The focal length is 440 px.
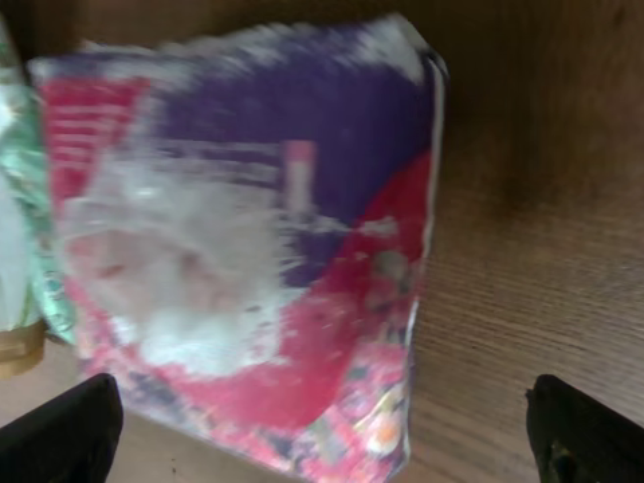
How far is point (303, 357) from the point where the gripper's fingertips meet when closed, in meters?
0.015

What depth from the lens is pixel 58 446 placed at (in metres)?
0.075

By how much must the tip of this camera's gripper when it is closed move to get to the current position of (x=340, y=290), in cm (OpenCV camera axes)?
(0.5, -2.3, 0.7)

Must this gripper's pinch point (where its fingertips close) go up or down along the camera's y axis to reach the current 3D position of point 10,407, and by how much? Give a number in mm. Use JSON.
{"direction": "down", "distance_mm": 86}

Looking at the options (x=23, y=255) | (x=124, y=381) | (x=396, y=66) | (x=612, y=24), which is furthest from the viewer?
(x=23, y=255)

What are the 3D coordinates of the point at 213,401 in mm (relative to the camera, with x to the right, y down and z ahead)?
(-32, 47, 128)

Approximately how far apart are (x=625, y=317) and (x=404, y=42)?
0.329ft

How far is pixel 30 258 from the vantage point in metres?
0.233

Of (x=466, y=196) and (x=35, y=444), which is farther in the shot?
(x=466, y=196)

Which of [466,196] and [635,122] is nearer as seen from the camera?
[635,122]

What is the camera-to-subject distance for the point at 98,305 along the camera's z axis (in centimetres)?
13.9

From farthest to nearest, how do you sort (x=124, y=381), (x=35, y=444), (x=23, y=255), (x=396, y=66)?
(x=23, y=255), (x=124, y=381), (x=396, y=66), (x=35, y=444)

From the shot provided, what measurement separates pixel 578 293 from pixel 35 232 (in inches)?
8.33

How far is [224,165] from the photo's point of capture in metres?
0.104

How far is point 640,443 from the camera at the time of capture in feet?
0.210

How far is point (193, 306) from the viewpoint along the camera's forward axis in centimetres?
11.6

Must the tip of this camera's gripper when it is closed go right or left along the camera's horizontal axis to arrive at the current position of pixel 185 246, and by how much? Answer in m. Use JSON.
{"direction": "left", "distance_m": 0.034}

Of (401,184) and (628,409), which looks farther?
(628,409)

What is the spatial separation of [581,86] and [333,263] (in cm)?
8.6

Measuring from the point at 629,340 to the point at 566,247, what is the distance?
0.104 ft

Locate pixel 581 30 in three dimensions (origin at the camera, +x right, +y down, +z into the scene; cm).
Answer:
(7.1, -5.7, 11.8)

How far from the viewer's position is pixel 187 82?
0.111 m

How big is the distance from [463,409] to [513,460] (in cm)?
2.3

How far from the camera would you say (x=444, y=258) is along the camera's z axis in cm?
14.6

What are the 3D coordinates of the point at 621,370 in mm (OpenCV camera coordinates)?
(89, 38, 128)

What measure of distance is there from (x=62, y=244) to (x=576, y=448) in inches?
5.68

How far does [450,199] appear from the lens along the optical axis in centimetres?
14.2
